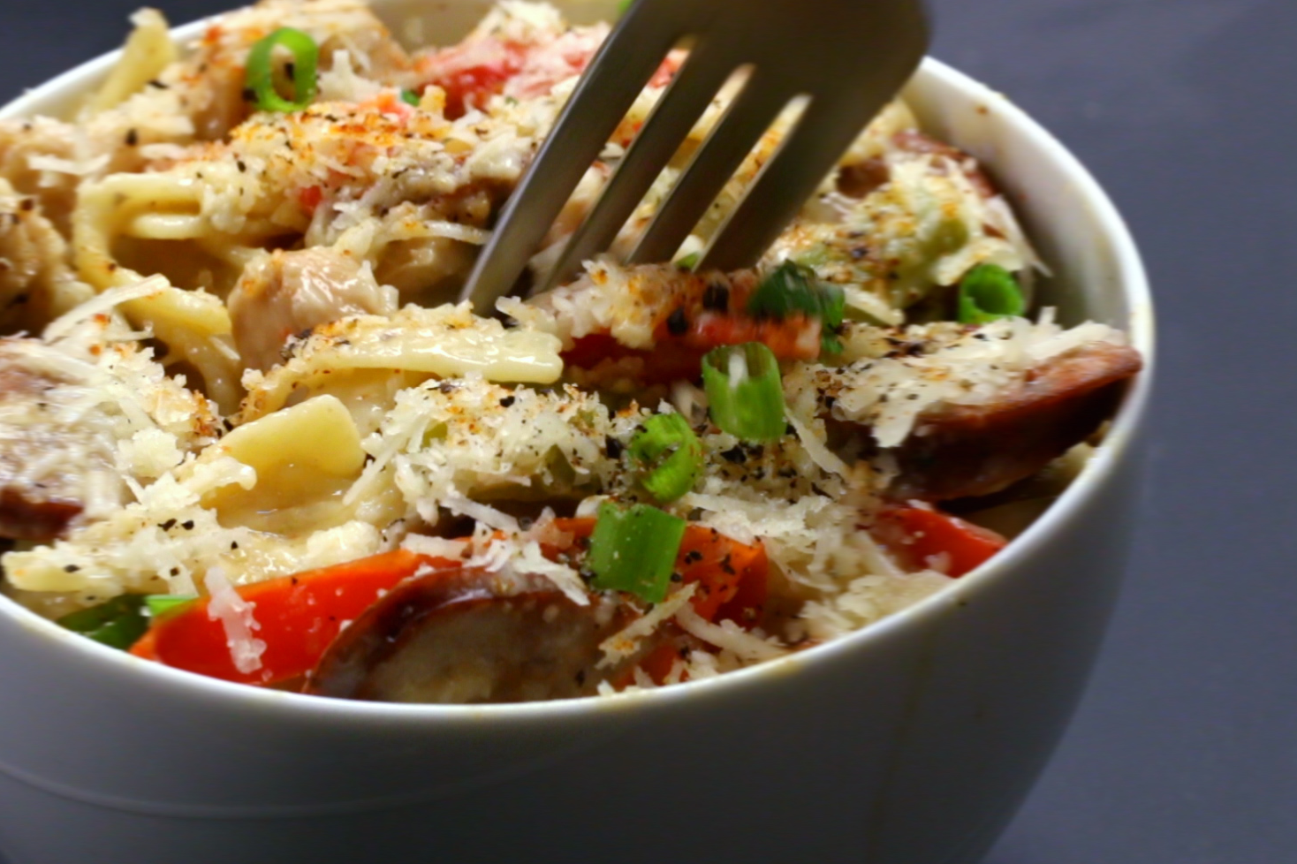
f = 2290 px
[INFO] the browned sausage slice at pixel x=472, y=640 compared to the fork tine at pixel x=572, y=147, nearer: browned sausage slice
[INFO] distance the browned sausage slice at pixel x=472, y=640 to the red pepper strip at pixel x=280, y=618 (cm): 1.8
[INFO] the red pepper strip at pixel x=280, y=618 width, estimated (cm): 0.9
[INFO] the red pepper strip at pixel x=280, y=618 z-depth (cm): 20.5
